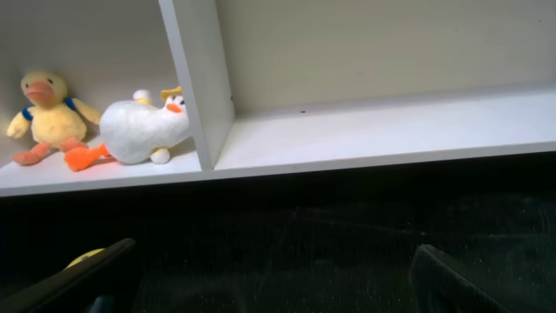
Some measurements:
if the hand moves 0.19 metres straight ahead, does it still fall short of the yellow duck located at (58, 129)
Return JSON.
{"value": true}

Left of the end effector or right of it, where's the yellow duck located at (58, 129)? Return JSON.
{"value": "left"}

